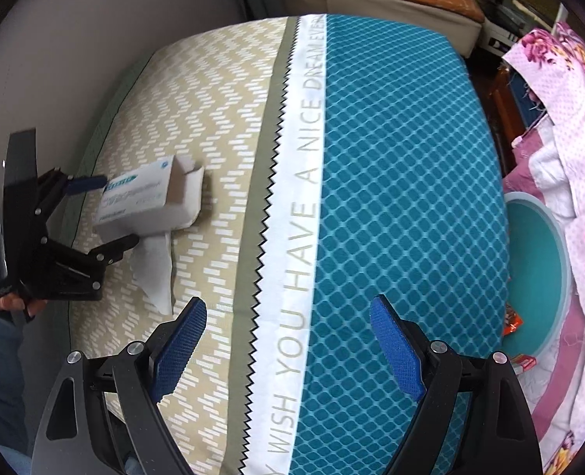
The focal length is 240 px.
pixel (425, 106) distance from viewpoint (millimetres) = 190
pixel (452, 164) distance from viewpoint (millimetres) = 174
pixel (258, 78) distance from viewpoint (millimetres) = 229
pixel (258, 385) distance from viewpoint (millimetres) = 164
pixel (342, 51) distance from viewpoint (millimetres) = 221
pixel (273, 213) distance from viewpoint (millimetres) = 191
